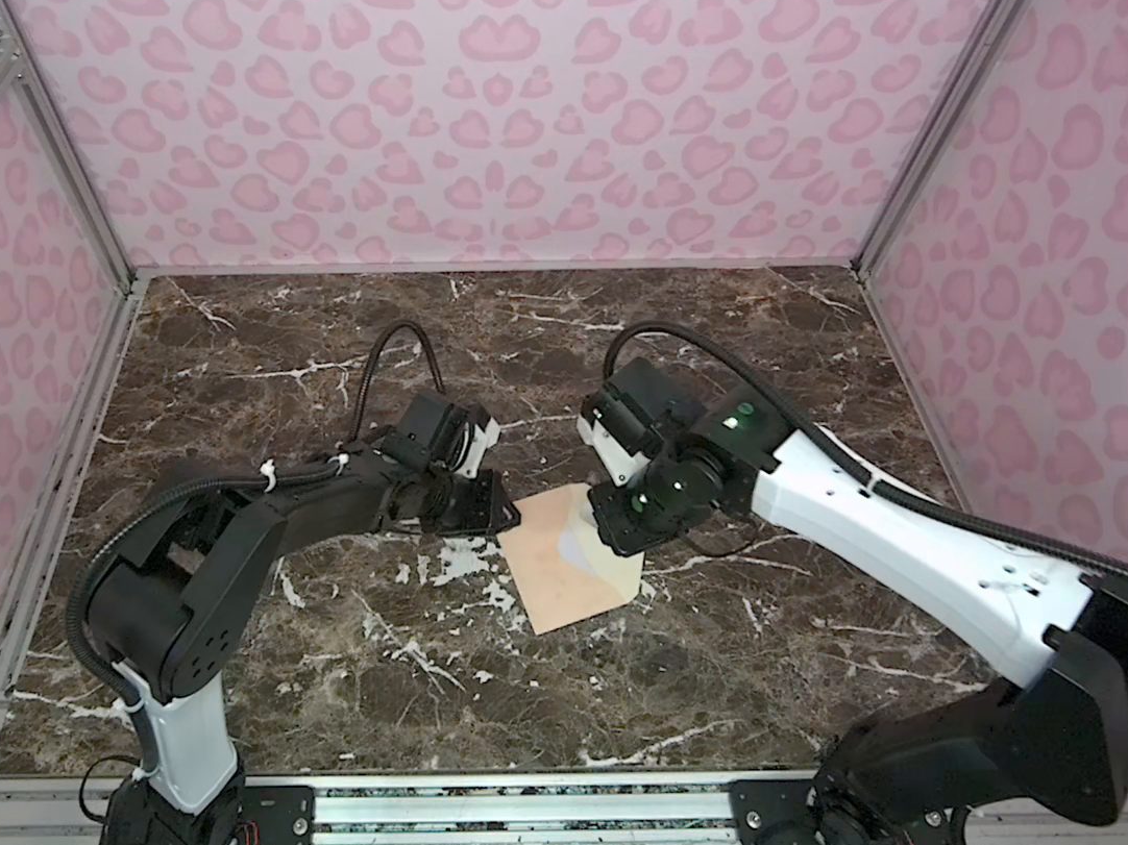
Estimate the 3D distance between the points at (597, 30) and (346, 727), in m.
0.860
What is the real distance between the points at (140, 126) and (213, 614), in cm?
80.2
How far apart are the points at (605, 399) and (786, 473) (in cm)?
16.0
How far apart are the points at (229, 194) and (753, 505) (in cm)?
88.6
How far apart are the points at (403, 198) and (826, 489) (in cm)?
79.6
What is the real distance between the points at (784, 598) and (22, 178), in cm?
107.5
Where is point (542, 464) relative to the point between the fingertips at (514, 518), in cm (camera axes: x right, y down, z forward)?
4.4, -4.8, 9.4
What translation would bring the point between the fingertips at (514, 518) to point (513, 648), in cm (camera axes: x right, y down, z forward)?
-0.5, 13.1, -5.5
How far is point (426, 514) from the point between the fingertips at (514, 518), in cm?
15.6
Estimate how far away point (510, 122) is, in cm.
107.7
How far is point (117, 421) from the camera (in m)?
1.061
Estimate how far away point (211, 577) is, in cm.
48.9
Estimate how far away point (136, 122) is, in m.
1.068
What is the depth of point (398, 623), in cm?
87.7
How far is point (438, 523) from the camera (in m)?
0.812
